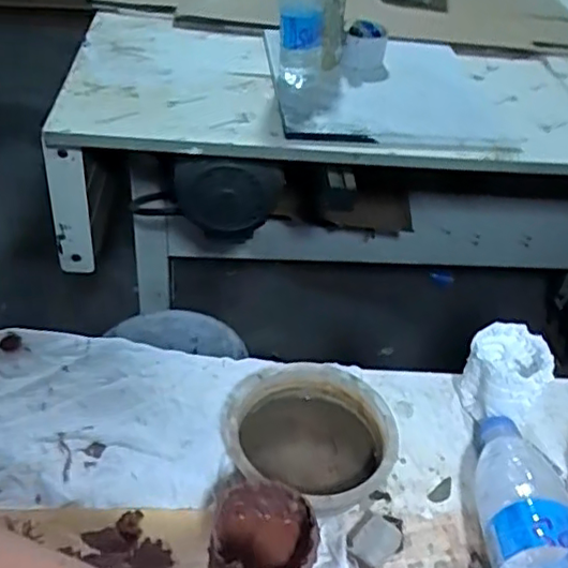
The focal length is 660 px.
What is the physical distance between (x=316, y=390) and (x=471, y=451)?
136mm

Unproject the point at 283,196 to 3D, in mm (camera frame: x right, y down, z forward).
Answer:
(-1, -150, 1134)

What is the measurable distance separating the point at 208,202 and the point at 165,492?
58.5 centimetres

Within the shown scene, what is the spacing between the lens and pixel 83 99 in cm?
89.3

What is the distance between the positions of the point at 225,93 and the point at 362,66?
0.779 feet

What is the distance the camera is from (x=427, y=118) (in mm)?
946

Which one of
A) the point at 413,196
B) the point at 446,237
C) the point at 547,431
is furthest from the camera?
the point at 446,237

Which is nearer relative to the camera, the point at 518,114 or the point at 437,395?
the point at 437,395

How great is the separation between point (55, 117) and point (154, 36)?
0.823 ft

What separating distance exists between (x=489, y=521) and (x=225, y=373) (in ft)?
0.800

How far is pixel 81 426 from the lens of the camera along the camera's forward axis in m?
0.525

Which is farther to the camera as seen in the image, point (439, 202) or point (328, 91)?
point (439, 202)

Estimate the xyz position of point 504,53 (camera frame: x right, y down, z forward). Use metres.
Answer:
(0.411, -0.431, 1.214)

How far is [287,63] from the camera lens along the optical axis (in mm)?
962

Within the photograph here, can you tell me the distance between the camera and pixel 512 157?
911mm

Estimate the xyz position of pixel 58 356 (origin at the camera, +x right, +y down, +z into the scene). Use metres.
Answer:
(-0.192, 0.061, 0.569)

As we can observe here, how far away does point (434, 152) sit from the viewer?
87.4 centimetres

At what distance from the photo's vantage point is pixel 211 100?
90.8 centimetres

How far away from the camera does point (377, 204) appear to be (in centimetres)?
126.2

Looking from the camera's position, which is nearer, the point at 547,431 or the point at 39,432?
the point at 39,432

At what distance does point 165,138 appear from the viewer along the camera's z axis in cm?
83.0

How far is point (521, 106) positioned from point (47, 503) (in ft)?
2.936

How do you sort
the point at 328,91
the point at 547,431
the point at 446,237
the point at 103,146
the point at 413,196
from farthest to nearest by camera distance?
the point at 446,237 > the point at 413,196 > the point at 328,91 > the point at 103,146 > the point at 547,431
